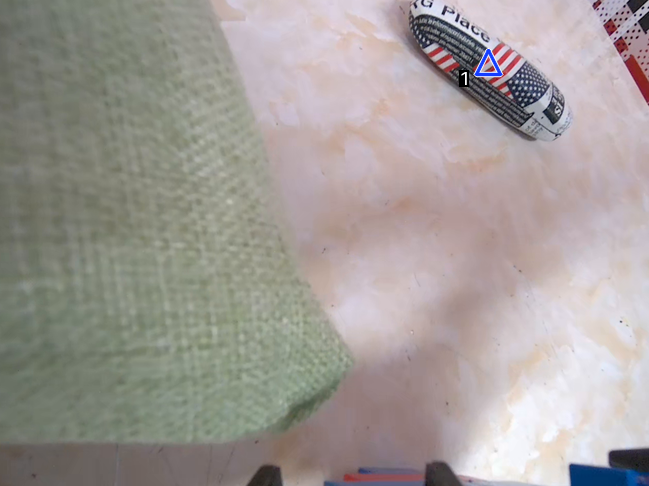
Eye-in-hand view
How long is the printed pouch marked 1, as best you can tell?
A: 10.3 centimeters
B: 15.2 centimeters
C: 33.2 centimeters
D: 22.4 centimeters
B

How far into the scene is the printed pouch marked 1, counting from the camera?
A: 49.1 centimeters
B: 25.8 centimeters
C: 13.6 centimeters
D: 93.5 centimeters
B

